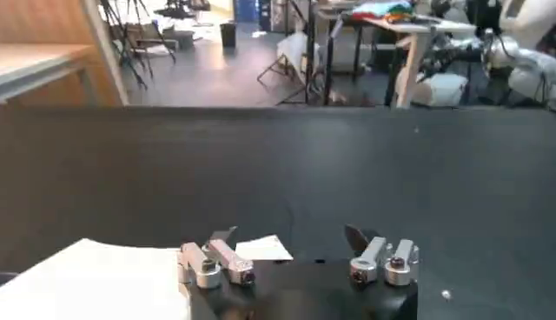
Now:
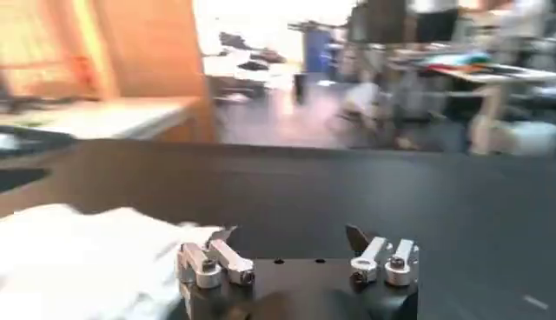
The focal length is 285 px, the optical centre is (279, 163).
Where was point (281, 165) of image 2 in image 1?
[205, 138]
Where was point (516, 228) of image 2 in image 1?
[477, 212]
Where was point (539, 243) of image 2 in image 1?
[501, 231]
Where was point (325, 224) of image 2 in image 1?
[247, 220]
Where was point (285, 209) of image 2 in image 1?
[198, 199]
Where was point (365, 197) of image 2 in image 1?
[303, 178]
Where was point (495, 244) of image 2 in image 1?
[454, 237]
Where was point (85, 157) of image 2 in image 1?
out of view
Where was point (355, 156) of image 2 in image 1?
[297, 123]
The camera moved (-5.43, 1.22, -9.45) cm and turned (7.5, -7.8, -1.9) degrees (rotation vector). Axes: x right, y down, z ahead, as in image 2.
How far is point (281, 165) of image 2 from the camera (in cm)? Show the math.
Same point in image 1: (205, 138)
Lens distortion: small
Corrected for the turn = (205, 138) rotated by (-7.5, 7.8, 1.9) degrees = (246, 174)
Shift in x = 246 - 281 = -35 px
Pixels from centre = 246 - 279 = -33 px
Depth = (focal length * move right - pixels from centre * move ahead) / shift = (285 * (-5.43) - (-33) * (-9.45)) / (-35) = (-1547.55 - 311.85) / (-35) = -1859.4 / (-35) = 53.1 cm
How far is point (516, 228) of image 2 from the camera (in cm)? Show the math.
Same point in image 1: (477, 212)
Lens distortion: small
Corrected for the turn = (477, 212) rotated by (-7.5, 7.8, 1.9) degrees = (547, 268)
Shift in y = 268 - 228 = 40 px
Pixels from centre = 268 - 163 = 105 px
Depth = (focal length * move down - pixels from centre * move ahead) / shift = (285 * 1.22 - 105 * (-9.45)) / 40 = (347.7 - (-992.25)) / 40 = 1339.95 / 40 = 33.5 cm
